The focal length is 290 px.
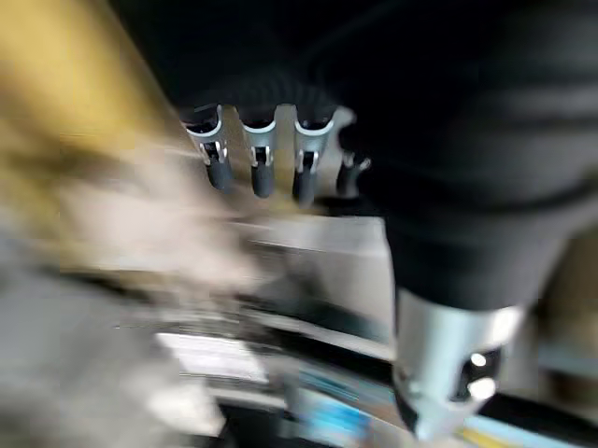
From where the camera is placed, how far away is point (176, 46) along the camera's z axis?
0.066m

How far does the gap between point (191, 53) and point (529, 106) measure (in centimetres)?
6.7

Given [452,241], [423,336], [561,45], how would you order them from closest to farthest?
[561,45] → [452,241] → [423,336]

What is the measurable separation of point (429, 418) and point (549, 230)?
0.230 feet

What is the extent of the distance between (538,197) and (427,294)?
3.0 centimetres

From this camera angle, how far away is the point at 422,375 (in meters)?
0.083

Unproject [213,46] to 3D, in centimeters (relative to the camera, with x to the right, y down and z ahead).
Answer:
(-2.0, -4.2, 6.1)

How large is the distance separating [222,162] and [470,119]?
0.540 feet

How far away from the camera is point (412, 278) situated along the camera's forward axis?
0.070 m

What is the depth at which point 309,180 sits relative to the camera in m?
0.166

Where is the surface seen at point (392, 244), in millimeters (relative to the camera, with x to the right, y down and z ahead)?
(21, 0, 69)

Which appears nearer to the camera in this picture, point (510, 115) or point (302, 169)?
point (510, 115)

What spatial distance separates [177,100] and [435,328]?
9.1cm

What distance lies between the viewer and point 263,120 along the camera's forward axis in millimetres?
145

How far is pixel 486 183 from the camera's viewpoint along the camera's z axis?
0.048 metres

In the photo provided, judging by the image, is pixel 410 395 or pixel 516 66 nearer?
pixel 516 66

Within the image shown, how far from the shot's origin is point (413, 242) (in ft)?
0.205

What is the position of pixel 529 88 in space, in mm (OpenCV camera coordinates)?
(31, -21, 40)

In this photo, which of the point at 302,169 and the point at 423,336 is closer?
the point at 423,336

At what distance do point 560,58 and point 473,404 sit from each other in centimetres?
8.6

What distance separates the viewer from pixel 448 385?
0.081 meters

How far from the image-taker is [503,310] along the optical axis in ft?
0.209

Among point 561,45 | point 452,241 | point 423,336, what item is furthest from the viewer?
point 423,336
